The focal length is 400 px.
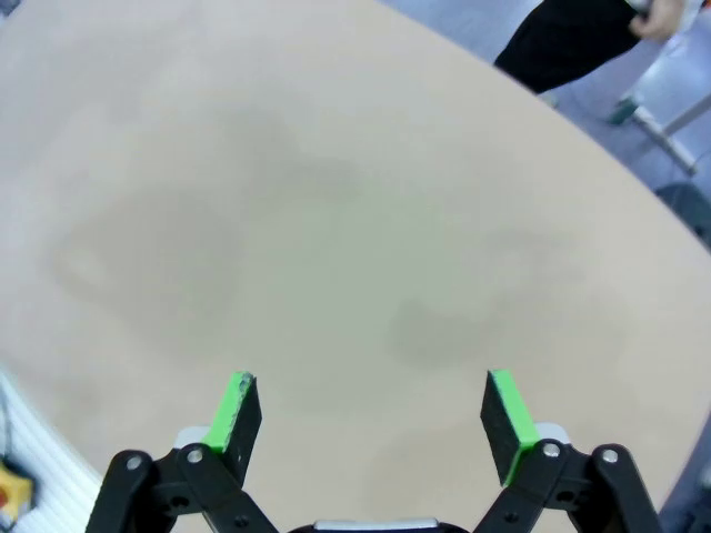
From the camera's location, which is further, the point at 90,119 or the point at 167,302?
the point at 90,119

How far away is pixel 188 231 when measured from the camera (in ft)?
1.133

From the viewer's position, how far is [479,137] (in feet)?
1.188

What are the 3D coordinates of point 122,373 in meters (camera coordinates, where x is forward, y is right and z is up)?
(0.327, -0.222, -0.095)

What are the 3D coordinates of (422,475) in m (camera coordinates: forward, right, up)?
(0.317, 0.056, -0.176)

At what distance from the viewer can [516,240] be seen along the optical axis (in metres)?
0.348

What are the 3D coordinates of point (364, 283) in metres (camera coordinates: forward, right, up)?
(0.341, 0.006, -0.009)

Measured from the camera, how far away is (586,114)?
54.54 inches

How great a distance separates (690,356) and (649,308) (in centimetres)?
9.0

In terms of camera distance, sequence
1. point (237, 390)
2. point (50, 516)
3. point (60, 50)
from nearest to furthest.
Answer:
point (237, 390)
point (50, 516)
point (60, 50)

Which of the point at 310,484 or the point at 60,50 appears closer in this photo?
the point at 310,484

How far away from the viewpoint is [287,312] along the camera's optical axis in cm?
33.6

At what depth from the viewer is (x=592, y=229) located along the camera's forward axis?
1.152ft

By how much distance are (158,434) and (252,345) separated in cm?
12.9

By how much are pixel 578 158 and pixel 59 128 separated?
0.585m

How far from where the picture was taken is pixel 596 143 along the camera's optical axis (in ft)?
1.201

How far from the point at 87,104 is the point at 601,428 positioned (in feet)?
2.147

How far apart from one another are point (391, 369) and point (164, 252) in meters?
0.229

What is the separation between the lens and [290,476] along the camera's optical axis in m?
0.316

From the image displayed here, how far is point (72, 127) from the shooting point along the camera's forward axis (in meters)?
0.361

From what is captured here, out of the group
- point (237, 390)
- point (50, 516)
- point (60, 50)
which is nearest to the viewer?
point (237, 390)

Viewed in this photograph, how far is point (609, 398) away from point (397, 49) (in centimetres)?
41.4
